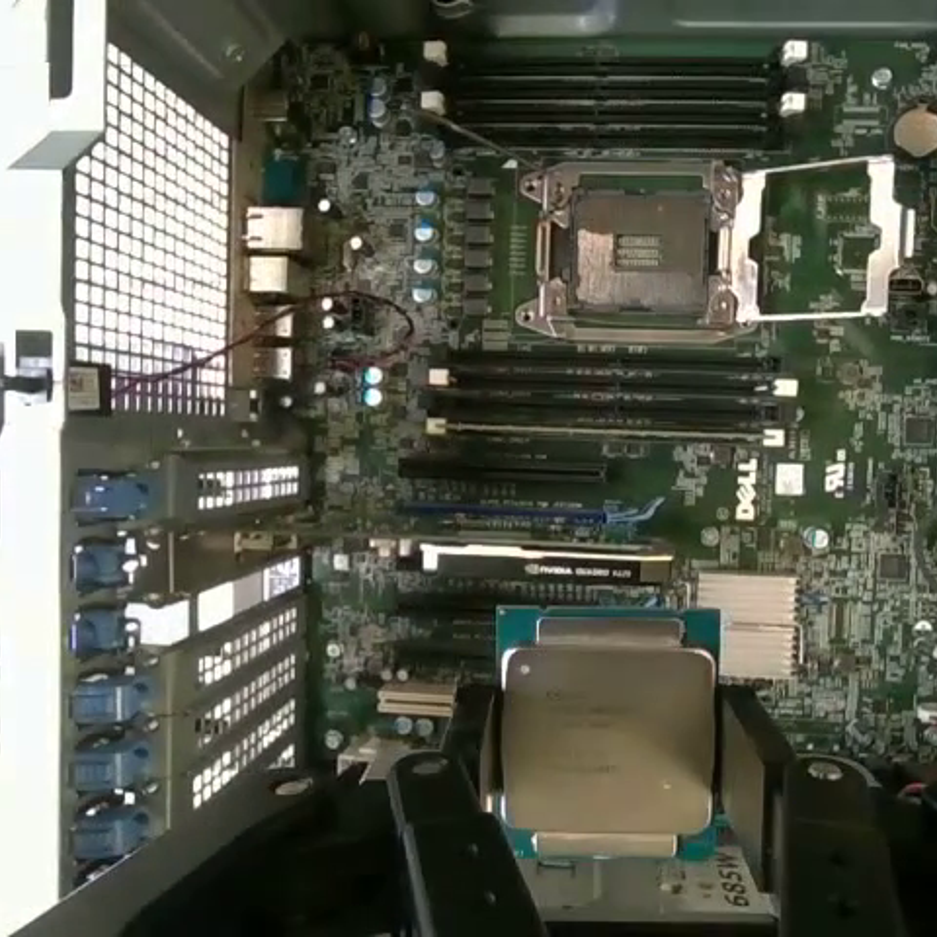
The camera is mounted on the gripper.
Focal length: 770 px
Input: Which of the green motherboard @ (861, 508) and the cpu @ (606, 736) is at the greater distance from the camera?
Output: the green motherboard
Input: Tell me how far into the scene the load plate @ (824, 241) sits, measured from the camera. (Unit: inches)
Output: 12.8in
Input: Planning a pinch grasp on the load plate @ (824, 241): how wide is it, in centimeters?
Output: 7.5cm
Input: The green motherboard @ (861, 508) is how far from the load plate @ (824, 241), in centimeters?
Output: 11.5cm
